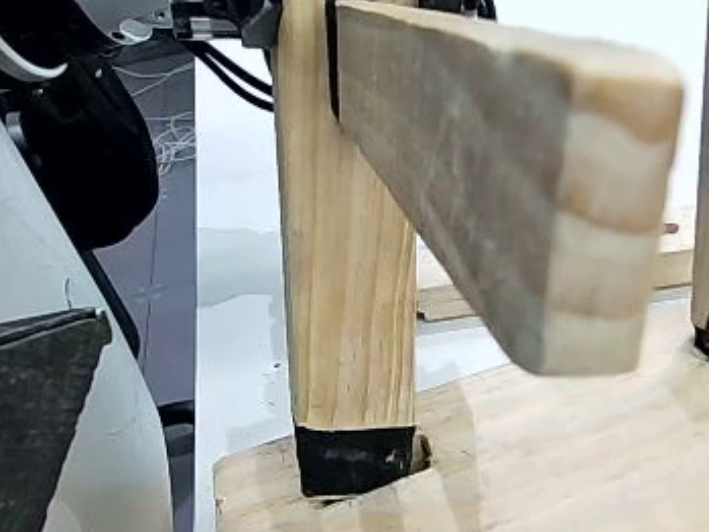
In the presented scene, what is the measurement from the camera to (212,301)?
32.4 centimetres

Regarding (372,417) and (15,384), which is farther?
(372,417)

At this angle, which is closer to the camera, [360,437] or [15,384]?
[15,384]

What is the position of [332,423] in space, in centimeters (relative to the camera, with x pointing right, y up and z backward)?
(-0.7, -4.8, -18.7)

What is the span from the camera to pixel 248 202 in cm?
39.5

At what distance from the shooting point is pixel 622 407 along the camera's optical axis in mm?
188

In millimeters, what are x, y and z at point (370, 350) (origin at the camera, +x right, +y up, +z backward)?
(5, -25, -184)

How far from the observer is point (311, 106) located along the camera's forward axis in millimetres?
171

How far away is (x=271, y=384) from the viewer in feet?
0.89

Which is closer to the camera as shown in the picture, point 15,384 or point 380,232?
point 15,384

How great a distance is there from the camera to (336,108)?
0.17 metres

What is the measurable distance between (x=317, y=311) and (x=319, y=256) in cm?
1.6

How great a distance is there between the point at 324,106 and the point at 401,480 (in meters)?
0.11

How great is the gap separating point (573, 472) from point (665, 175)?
0.447 ft

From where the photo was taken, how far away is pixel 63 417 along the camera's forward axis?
0.301 feet

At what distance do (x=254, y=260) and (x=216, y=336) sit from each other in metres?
0.06

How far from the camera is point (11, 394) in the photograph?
80 millimetres

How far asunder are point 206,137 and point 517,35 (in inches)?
17.25

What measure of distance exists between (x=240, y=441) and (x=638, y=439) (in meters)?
0.15

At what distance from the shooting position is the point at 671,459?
0.17m

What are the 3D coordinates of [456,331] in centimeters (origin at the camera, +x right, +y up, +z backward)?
(4.5, -2.9, -27.0)
